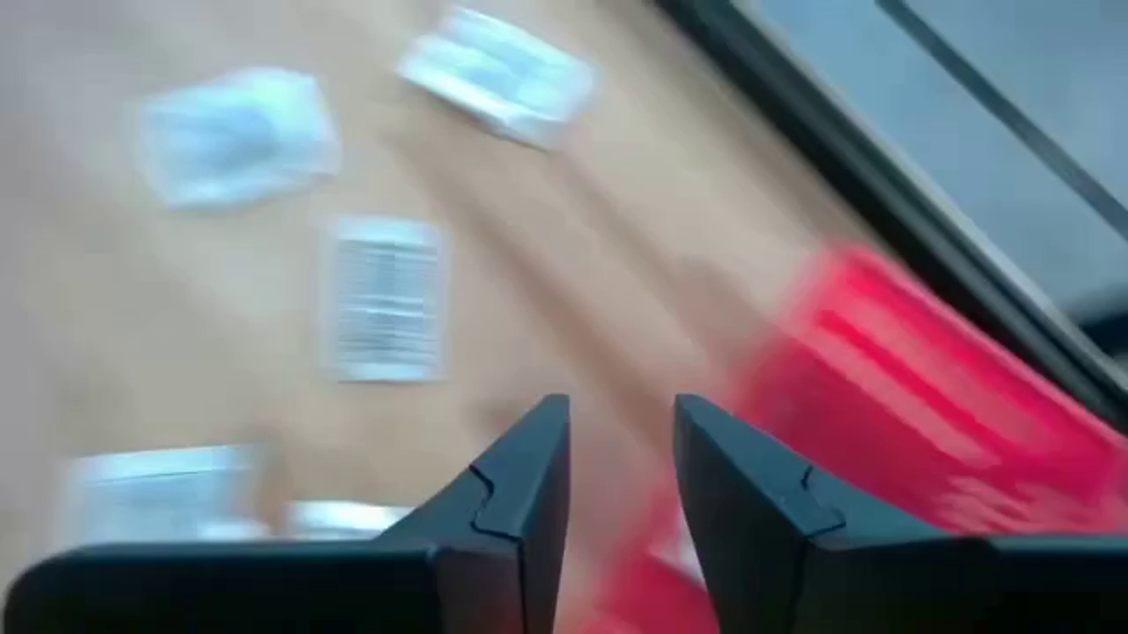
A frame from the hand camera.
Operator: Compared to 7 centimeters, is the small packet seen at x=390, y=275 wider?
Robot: No.
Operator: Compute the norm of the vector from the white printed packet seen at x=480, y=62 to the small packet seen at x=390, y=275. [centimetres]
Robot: 10.4 centimeters.
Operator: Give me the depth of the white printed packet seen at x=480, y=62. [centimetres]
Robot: 24.6 centimeters.
